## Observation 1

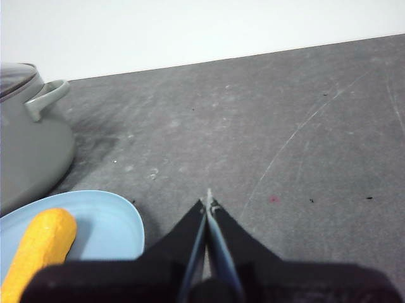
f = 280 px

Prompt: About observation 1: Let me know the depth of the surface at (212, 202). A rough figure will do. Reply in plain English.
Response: The distance from the camera to the surface at (212, 202) comes out to 12cm.

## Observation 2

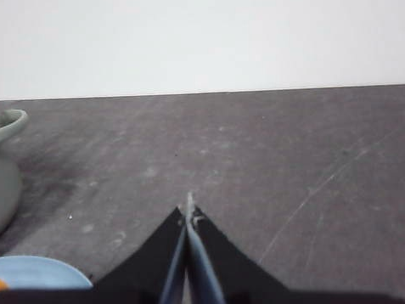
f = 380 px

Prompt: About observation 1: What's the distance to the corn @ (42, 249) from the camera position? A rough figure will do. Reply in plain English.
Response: The camera is separated from the corn @ (42, 249) by 24cm.

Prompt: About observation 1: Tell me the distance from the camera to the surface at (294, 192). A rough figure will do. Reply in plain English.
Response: The image puts the surface at (294, 192) at a depth of 30cm.

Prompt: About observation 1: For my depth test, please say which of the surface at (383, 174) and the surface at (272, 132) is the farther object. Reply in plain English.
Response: Between the surface at (383, 174) and the surface at (272, 132), the more distant from the lens is the surface at (272, 132).

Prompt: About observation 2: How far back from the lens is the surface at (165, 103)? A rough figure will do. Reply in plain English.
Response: Along the camera's viewing axis, the surface at (165, 103) is 74cm out.

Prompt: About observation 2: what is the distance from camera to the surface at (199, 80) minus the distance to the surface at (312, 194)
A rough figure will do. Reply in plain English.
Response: Relative to the surface at (312, 194), the surface at (199, 80) is further back by 36cm.

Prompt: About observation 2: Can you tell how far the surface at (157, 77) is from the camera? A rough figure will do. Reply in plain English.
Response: The distance from the camera to the surface at (157, 77) is 79cm.

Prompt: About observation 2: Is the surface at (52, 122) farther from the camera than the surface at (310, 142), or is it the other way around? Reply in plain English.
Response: When the surface at (52, 122) and the surface at (310, 142) are compared by camera distance, the farther is the surface at (52, 122).

